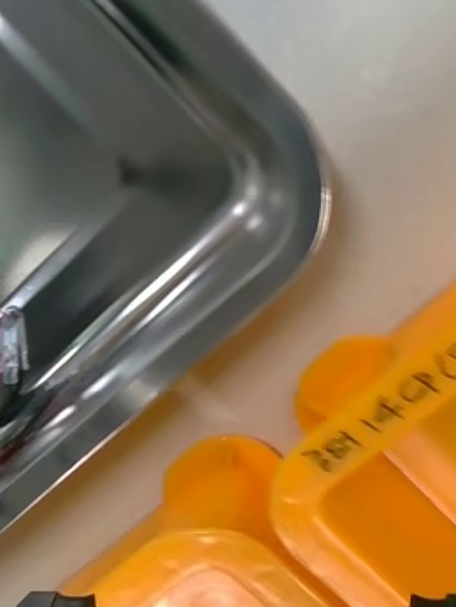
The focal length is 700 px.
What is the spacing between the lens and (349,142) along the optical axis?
22.2cm

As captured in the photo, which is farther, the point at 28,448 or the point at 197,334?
the point at 28,448

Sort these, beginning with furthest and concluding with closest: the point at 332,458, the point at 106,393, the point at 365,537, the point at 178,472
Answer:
the point at 178,472, the point at 106,393, the point at 365,537, the point at 332,458

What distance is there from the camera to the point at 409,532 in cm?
23.2

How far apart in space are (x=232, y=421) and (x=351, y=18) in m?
0.15

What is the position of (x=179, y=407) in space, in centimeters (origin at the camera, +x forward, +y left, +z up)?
(26.2, 1.8, -3.9)

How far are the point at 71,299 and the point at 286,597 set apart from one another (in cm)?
12.3

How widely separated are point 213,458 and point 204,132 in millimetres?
119

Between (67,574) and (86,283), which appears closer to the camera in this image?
(86,283)

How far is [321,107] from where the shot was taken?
8.63 inches

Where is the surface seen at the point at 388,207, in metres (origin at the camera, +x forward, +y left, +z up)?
(0.228, -0.053, 0.032)

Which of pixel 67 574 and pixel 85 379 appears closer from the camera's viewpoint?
pixel 85 379

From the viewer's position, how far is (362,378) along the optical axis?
0.776ft

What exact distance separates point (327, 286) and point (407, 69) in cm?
7.6

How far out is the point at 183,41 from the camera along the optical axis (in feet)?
0.65

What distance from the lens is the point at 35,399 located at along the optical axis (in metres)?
0.26

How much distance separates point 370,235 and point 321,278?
0.02m

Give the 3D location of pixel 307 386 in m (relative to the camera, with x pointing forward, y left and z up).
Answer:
(0.249, -0.029, -0.030)

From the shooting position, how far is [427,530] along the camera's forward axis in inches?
9.60

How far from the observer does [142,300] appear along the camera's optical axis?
9.65 inches

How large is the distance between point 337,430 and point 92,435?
93 mm

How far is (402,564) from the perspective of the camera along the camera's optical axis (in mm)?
212

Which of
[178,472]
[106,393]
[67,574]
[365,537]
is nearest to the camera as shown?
[365,537]
